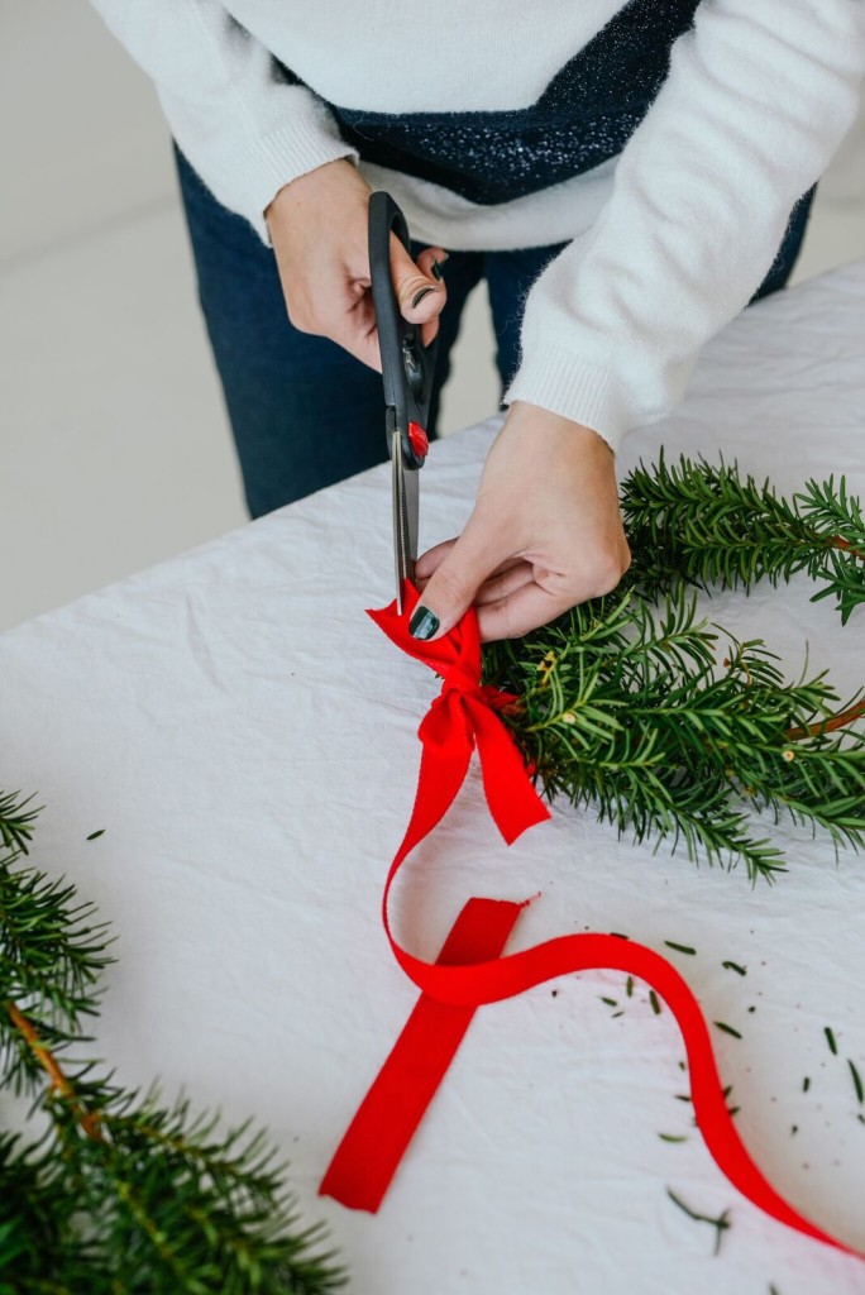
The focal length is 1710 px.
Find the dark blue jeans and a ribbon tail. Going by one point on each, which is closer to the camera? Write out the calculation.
Dark blue jeans: pixel (311, 374), depth ≈ 111.8 cm
Ribbon tail: pixel (412, 1067), depth ≈ 72.2 cm
Comparison: 72.2 < 111.8
Answer: ribbon tail
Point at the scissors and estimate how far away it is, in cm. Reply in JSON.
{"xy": [400, 385], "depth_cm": 84.4}
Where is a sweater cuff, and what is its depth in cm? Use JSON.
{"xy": [574, 392], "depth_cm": 84.6}
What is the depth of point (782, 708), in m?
0.773
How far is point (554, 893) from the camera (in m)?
0.779
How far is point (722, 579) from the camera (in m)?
0.894
